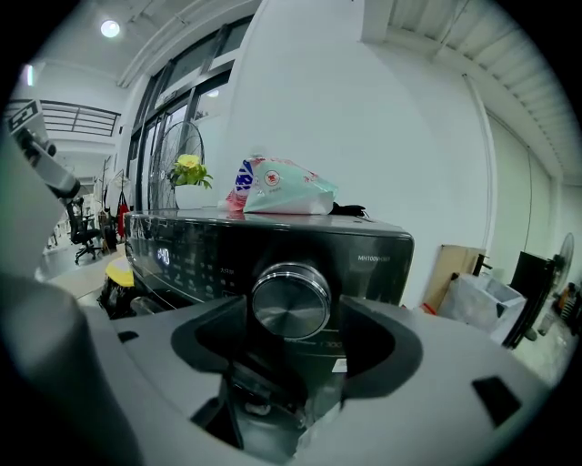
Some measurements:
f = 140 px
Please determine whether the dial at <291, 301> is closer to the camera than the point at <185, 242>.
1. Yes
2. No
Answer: 1.
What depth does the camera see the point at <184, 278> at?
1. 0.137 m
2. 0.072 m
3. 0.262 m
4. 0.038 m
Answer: 1.
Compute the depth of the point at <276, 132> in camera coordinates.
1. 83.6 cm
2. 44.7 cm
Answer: 1.
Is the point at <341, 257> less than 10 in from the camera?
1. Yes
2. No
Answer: 1.
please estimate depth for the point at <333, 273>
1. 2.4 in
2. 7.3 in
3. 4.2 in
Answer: 3.
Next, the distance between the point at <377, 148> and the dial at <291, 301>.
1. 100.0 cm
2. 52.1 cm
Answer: 1.
